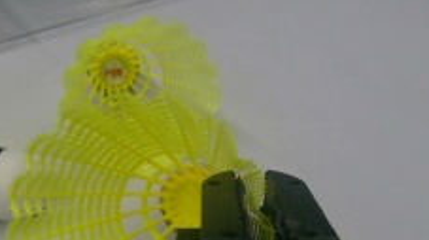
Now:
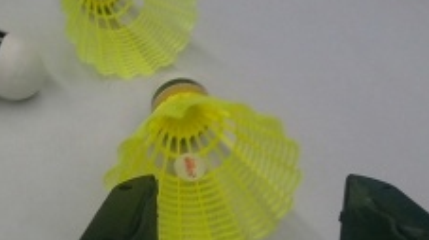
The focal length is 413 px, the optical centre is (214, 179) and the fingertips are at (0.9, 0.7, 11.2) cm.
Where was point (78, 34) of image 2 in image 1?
[90, 129]
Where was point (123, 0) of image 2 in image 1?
[141, 83]
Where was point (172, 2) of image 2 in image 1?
[192, 82]
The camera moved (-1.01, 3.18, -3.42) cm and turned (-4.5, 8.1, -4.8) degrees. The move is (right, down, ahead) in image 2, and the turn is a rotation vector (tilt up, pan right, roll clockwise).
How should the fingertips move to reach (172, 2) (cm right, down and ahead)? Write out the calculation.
Match in image 1: (192, 82)
Lens distortion: small
Corrected for the turn = (192, 82) rotated by (4.5, -8.1, 4.8) degrees = (141, 41)
Shift in y = 41 - 2 = 39 px
Pixels from centre = 41 - 179 = -138 px
Depth = (focal length × move down - pixels from centre × move ahead) / shift = (413 × 3.18 - (-138) × (-3.42)) / 39 = (1313.34 - 471.96) / 39 = 841.38 / 39 = 21.6 cm
Right of the camera = (x - centre x) × depth / focal length = (172 - 214) × 21.6 / 413 = -2.2 cm
Down from the camera = (y - centre y) × depth / focal length = (2 - 179) × 21.6 / 413 = -9.3 cm
From the fingertips = (right, down, depth) - fingertips = (-2.2, -9.3, 21.6) - (0.9, 0.7, 11.2) = (-3.1, -10.0, 10.4) cm
Between the fingers? no
